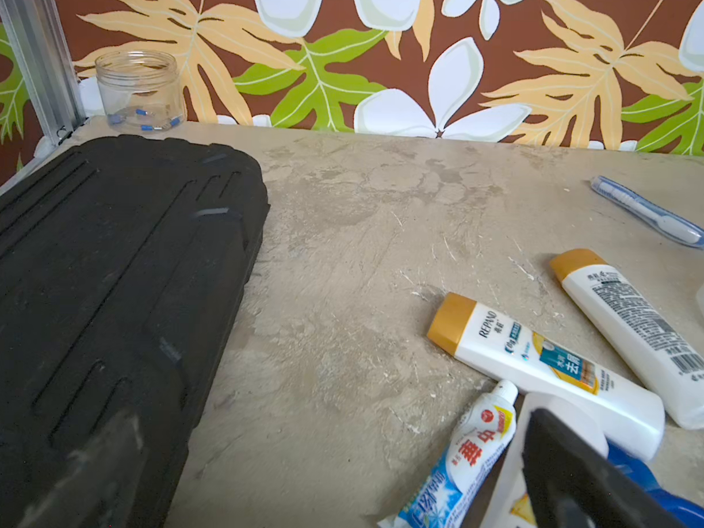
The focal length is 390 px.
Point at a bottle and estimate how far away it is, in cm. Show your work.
Pixel: (675, 371)
Edges: (622, 356), (664, 319)
Size in pixels = √((664 - 622)² + (356 - 319)²) = 56 px
Physical size ≈ 3.4 cm
Distance = focal length · physical size / size in pixels = 390 · 3.4 / 56 = 23.7 cm
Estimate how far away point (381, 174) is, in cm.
40.2
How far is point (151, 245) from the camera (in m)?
0.197
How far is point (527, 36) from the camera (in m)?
0.455
